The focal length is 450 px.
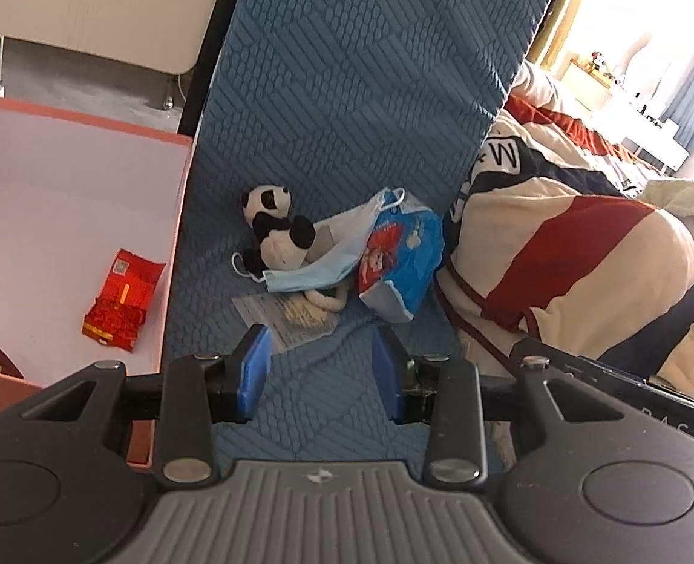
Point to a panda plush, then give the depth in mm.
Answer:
[276,229], 519 mm

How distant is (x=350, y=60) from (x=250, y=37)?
11.4 cm

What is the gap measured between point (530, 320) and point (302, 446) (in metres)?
0.27

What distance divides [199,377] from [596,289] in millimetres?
466

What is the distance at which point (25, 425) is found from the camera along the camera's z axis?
0.06 meters

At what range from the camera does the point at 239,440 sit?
1.233 feet

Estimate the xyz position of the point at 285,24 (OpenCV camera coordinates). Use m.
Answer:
(-0.062, -0.268, 0.422)

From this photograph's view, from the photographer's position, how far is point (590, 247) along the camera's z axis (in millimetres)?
470

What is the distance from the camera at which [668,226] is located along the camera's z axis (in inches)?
17.37

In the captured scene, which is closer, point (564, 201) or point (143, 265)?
point (143, 265)

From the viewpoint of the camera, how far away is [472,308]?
58.0cm

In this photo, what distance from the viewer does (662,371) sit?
399 mm

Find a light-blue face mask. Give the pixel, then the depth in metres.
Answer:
[328,260], 0.543 metres

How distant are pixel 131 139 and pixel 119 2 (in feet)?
0.52

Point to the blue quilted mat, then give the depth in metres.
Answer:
(372, 51), 0.461 metres

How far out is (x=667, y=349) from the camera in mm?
412

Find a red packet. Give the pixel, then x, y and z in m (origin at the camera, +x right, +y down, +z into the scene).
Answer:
[124,299], at (-0.218, 0.021, 0.415)

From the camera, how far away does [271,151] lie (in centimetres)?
51.1

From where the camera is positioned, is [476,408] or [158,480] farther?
[476,408]

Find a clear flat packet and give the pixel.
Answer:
(287, 320)

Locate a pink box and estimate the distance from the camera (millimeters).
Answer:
(3, 226), 405 millimeters

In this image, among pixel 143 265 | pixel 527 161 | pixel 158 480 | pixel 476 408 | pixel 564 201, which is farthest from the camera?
pixel 527 161

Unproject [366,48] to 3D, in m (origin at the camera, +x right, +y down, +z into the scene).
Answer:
(0.024, -0.255, 0.458)
